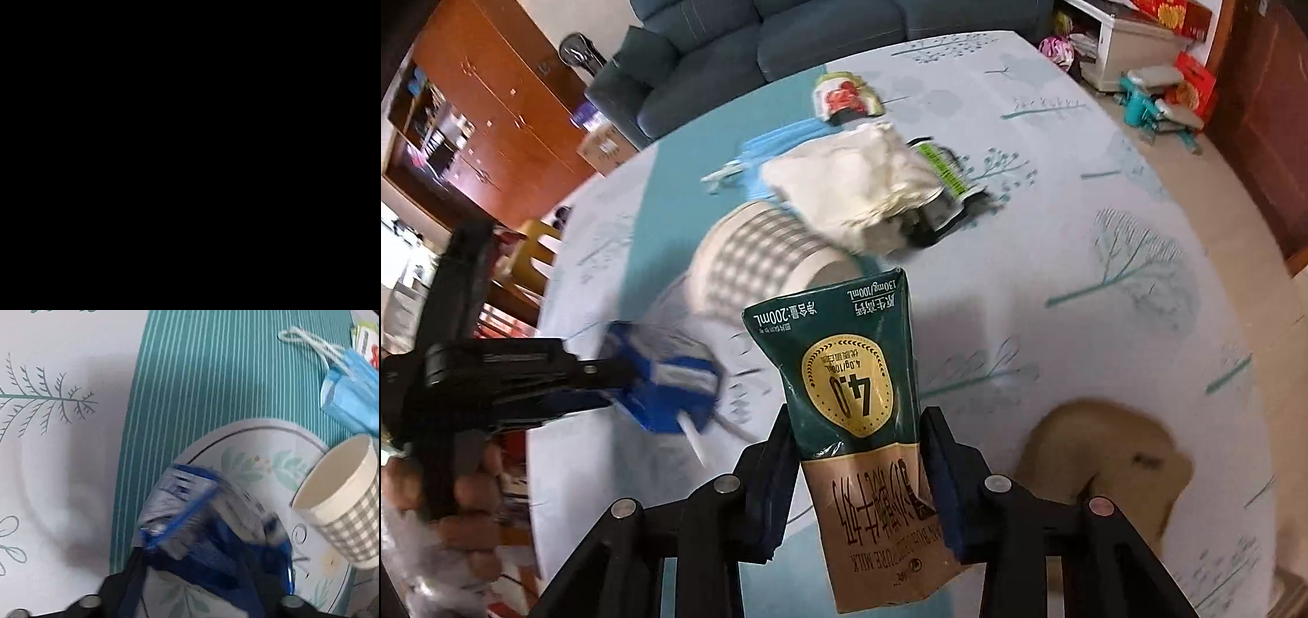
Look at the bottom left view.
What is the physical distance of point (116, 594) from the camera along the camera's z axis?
0.263 ft

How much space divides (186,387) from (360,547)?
18.2 cm

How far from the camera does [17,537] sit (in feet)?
0.413

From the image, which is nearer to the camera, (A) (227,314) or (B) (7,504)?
(B) (7,504)

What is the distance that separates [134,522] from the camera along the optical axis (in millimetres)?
152

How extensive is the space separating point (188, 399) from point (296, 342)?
0.453 feet

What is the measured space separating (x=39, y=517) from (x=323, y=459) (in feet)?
0.724

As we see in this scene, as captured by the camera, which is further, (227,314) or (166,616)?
(227,314)

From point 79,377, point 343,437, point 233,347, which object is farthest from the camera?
point 343,437

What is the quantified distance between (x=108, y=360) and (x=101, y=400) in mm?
30

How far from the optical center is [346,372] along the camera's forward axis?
0.188m

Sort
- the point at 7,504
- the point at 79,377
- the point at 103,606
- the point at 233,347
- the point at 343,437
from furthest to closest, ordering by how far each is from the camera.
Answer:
1. the point at 343,437
2. the point at 233,347
3. the point at 79,377
4. the point at 7,504
5. the point at 103,606

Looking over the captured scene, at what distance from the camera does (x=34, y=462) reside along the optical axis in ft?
0.441

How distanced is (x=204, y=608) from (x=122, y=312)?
0.226m

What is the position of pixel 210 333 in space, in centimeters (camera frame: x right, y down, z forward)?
(1.6, -10.5, 18.3)

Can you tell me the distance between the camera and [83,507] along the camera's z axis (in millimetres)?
143

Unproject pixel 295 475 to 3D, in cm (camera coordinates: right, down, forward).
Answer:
(8.8, 0.8, 19.8)

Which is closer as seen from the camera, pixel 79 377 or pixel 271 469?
pixel 79 377

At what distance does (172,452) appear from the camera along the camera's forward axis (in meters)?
0.164

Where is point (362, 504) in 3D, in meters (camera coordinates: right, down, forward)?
(0.124, 0.026, 0.150)

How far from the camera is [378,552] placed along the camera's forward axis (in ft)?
0.522

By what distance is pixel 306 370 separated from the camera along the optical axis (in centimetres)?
21.6

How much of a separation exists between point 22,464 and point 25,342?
0.086 meters
